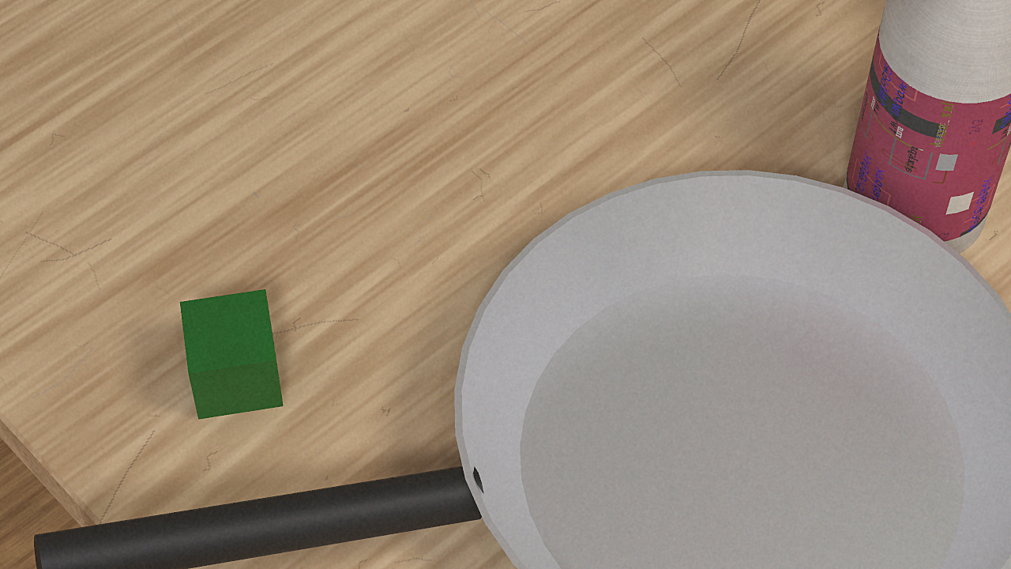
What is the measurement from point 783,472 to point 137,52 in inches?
14.73

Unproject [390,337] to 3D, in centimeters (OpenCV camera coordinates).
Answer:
(-5.0, 2.3, 91.5)

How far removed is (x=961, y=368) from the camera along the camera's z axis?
886 millimetres

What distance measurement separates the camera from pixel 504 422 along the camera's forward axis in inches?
34.31

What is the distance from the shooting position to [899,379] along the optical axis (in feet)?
2.95

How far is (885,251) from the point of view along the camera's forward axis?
0.90m

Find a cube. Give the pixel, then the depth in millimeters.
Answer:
[231,354], 866 millimeters

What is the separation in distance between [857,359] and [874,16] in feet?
0.67

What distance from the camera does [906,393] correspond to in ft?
2.94

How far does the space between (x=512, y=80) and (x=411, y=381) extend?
0.17m

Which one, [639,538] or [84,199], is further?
[84,199]

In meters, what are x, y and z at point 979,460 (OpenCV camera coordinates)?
(0.196, 0.073, 0.867)

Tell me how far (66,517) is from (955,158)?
1.01m

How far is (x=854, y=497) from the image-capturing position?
0.87 metres

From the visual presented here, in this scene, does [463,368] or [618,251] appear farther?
[618,251]

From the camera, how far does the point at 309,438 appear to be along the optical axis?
2.904ft

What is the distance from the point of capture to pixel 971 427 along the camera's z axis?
87.7 cm

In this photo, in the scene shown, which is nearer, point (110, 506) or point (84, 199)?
point (110, 506)
